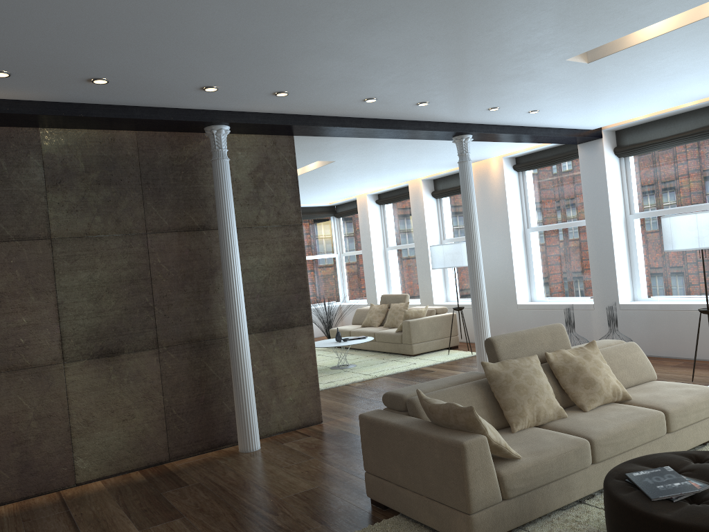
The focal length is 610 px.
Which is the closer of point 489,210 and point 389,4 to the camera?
point 389,4

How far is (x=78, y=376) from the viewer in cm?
500

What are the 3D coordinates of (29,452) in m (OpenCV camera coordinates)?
(-2.53, 1.45, 4.78)

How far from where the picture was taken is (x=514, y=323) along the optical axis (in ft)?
32.0

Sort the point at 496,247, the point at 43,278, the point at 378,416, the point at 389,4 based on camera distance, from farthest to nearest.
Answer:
the point at 496,247 > the point at 43,278 > the point at 378,416 > the point at 389,4

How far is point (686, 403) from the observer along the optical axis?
13.9ft

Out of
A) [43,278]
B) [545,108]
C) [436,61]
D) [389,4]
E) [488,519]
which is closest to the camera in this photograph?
[488,519]

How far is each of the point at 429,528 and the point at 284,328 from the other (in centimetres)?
289

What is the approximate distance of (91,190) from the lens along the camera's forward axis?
5.12 m

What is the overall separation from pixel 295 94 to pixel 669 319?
5474mm

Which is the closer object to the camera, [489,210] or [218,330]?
[218,330]

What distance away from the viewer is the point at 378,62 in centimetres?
447

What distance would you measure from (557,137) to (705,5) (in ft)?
11.7

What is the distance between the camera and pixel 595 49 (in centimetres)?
496

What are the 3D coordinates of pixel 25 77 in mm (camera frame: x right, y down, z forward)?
(-2173, -1240, 4052)

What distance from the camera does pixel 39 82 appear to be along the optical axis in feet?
13.7

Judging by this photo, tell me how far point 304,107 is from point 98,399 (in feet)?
10.0

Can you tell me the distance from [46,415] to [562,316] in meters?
6.85

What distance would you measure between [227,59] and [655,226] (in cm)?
622

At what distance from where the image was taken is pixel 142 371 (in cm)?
527

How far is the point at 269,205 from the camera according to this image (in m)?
5.98

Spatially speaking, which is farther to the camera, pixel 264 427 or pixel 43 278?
pixel 264 427

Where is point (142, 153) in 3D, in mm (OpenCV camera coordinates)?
(-1853, -983, 5362)
